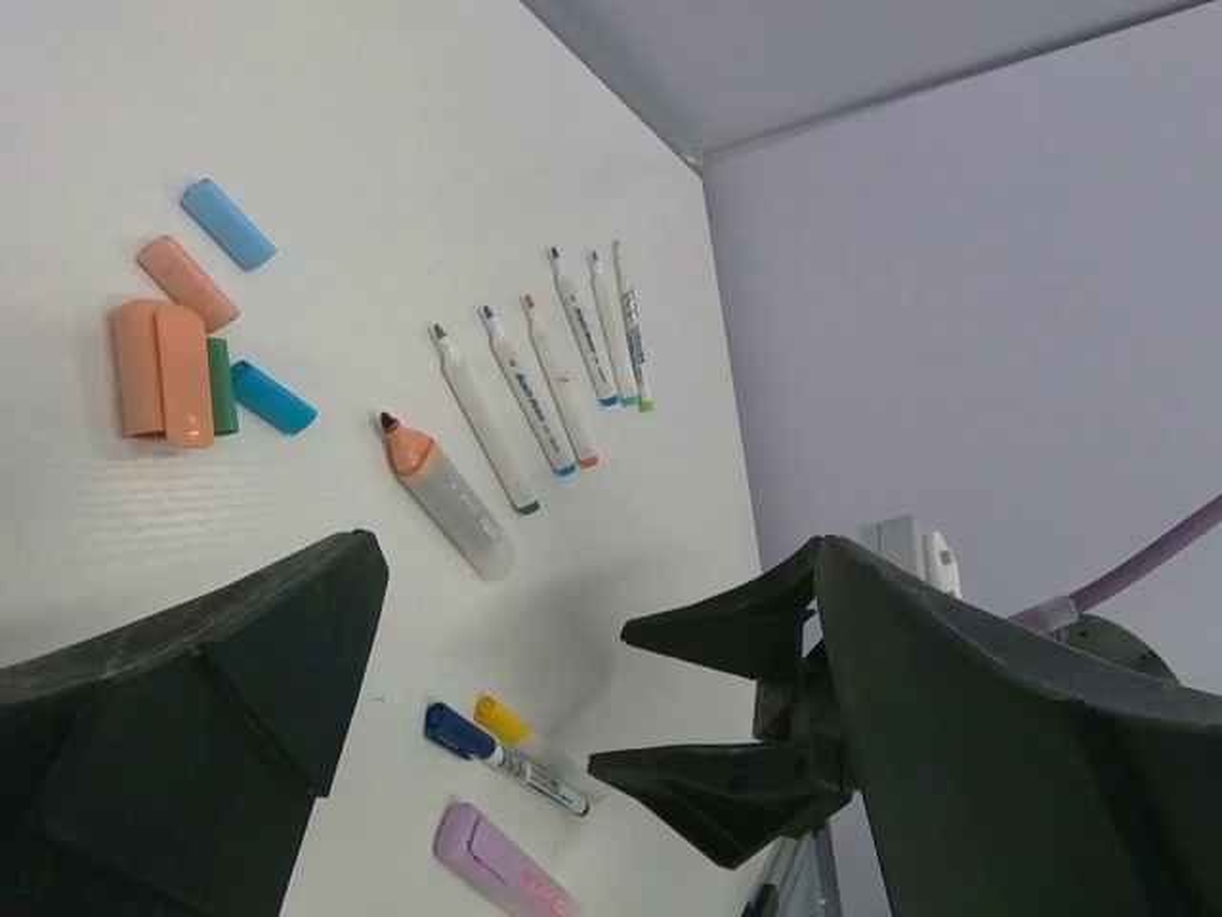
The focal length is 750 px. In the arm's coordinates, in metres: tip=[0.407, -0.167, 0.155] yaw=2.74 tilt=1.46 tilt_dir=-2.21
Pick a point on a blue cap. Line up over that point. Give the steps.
Blue cap: pixel (447, 726)
Where the gripper would land: (134, 610)
Gap right in the image ≈ 0.138 m
Gap up in the image ≈ -0.020 m
Image right, in the arm's axes = (cos(yaw), sin(yaw)) = (cos(2.74), sin(2.74)) = (-0.920, 0.391)
Image up, in the arm's axes = (-sin(yaw), cos(yaw)) = (-0.391, -0.920)
Move = gap right · image right + gap up · image up = 0.138 · (-0.920, 0.391) + (-0.020) · (-0.391, -0.920) = (-0.119, 0.072) m
Target = tip + move = (0.407, -0.167) + (-0.119, 0.072) = (0.288, -0.095) m
Length of the move = √((-0.119)² + 0.072²) = 0.139 m
Lined up already (within 0.02 m)? 0.139 ≥ 0.02, so no
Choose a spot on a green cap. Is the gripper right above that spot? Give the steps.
Green cap: pixel (218, 352)
Where the gripper would land: (134, 610)
Gap right in the image ≈ -0.004 m
Gap up in the image ≈ 0.081 m
Image right, in the arm's axes = (cos(yaw), sin(yaw)) = (cos(2.74), sin(2.74)) = (-0.920, 0.391)
Image up, in the arm's axes = (-sin(yaw), cos(yaw)) = (-0.391, -0.920)
Move = gap right · image right + gap up · image up = -0.004 · (-0.920, 0.391) + 0.081 · (-0.391, -0.920) = (-0.028, -0.076) m
Target = tip + move = (0.407, -0.167) + (-0.028, -0.076) = (0.379, -0.243) m
Length of the move = √((-0.028)² + (-0.076)²) = 0.081 m
Lined up (within 0.02 m)? 0.081 ≥ 0.02, so no
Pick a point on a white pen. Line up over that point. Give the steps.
White pen: pixel (548, 434)
Where the gripper would land: (134, 610)
Gap right in the image ≈ 0.198 m
Gap up in the image ≈ 0.143 m
Image right, in the arm's axes = (cos(yaw), sin(yaw)) = (cos(2.74), sin(2.74)) = (-0.920, 0.391)
Image up, in the arm's axes = (-sin(yaw), cos(yaw)) = (-0.391, -0.920)
Move = gap right · image right + gap up · image up = 0.198 · (-0.920, 0.391) + 0.143 · (-0.391, -0.920) = (-0.238, -0.054) m
Target = tip + move = (0.407, -0.167) + (-0.238, -0.054) = (0.169, -0.221) m
Length of the move = √((-0.238)² + (-0.054)²) = 0.244 m
Lined up already (within 0.02 m)? 0.244 ≥ 0.02, so no
